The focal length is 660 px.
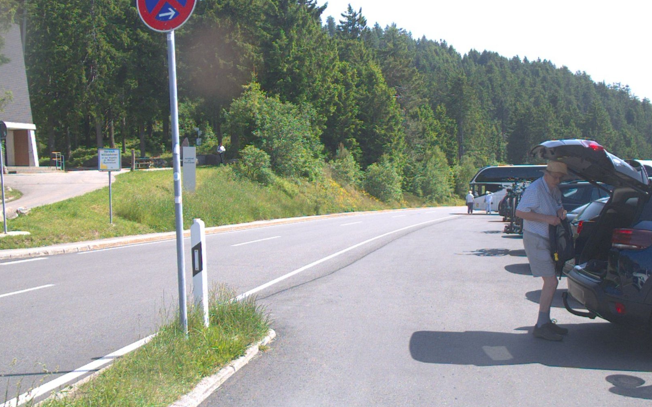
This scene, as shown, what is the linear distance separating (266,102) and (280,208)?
11190 millimetres

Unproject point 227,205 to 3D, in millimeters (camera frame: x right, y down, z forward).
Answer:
(-5233, 97, 34783)

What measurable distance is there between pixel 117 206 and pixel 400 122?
171 feet

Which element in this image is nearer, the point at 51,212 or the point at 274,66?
the point at 51,212

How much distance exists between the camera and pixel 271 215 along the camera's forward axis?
39.2m

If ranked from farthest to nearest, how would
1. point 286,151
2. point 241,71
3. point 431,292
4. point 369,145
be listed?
1. point 369,145
2. point 241,71
3. point 286,151
4. point 431,292

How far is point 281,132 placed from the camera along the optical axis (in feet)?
157

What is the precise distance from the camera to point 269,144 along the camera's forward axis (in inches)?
1862

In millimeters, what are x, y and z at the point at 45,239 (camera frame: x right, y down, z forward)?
(-8632, 1067, 20195)

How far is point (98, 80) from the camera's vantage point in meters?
58.6

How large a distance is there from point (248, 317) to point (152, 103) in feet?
196

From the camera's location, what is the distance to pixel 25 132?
44.9 m

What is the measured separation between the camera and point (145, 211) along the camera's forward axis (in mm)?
26822

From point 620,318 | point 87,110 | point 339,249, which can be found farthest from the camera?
point 87,110

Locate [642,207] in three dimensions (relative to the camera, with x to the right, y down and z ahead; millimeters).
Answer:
(2995, 37, 6235)

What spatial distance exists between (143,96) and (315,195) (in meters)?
22.4

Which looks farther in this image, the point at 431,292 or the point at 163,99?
the point at 163,99

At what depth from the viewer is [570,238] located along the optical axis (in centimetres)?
654

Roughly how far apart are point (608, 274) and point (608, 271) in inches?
1.1

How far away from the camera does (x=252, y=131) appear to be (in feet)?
161

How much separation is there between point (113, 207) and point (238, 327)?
74.2 feet

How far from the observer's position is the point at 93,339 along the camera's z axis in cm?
666

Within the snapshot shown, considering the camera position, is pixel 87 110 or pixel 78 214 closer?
pixel 78 214
